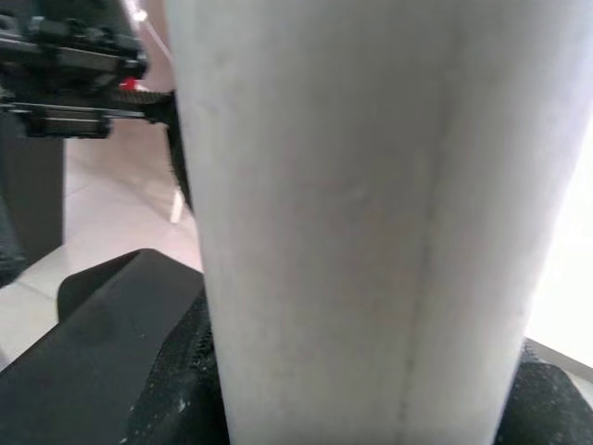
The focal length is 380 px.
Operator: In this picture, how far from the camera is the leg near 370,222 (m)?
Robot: The leg near 370,222 sits about 0.05 m away.
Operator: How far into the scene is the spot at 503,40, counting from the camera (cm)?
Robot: 4 cm, roughly.
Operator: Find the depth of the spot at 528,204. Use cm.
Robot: The spot at 528,204 sits about 5 cm away.
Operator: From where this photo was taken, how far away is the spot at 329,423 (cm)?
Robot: Somewhere near 6 cm.
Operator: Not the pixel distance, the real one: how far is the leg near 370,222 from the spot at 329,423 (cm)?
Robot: The distance is about 3 cm.
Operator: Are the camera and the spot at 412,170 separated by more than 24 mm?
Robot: Yes.
